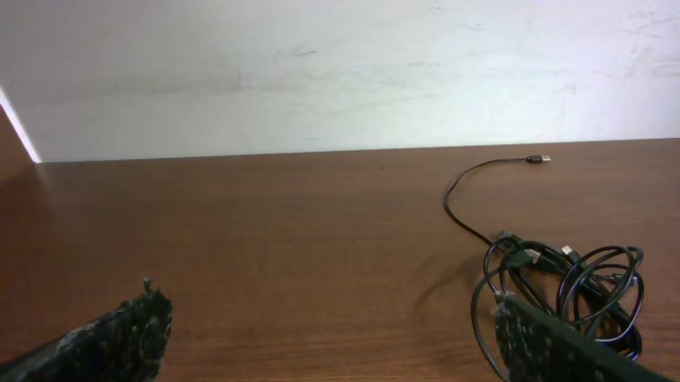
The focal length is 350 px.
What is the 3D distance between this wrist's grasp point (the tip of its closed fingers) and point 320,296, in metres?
0.240

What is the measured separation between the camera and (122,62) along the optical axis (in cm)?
55.1

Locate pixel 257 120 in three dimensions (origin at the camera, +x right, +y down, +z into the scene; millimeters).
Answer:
(-145, -124, 602)

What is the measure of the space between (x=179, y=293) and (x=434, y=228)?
0.932 ft

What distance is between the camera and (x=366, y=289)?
1.087ft

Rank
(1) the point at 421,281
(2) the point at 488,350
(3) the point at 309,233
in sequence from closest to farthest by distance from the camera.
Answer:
(2) the point at 488,350
(1) the point at 421,281
(3) the point at 309,233

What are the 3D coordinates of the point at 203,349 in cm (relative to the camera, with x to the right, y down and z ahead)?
(-11.2, 13.0, 28.1)

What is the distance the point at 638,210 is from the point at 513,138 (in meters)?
0.235

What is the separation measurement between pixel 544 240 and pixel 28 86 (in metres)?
0.803

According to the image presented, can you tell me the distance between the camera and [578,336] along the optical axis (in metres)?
0.071

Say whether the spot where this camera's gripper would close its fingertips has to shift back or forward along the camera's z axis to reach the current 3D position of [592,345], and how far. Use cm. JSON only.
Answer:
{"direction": "back", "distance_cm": 2.7}

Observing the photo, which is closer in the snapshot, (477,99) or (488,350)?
(488,350)

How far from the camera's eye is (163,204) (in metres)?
0.484

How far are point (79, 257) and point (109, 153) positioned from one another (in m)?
0.309

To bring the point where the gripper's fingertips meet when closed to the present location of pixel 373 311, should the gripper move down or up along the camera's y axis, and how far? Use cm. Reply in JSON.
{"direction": "down", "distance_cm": 7.4}

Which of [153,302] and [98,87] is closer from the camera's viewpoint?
[153,302]

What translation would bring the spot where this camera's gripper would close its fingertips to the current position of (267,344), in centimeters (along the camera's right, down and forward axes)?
(-5.9, 9.2, 18.8)

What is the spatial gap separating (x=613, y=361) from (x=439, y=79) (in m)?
0.561

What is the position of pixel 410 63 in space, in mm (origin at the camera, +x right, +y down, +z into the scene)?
(113, -208, 556)

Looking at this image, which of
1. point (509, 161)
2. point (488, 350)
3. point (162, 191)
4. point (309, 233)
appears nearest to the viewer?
point (488, 350)

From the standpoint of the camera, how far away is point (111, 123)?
602 millimetres

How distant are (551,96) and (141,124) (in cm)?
71.0

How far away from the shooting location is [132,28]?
1.729ft

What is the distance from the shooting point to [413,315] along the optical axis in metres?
0.302

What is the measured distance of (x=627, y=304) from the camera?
0.991ft

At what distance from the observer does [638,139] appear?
613mm

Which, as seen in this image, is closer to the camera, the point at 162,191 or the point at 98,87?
the point at 162,191
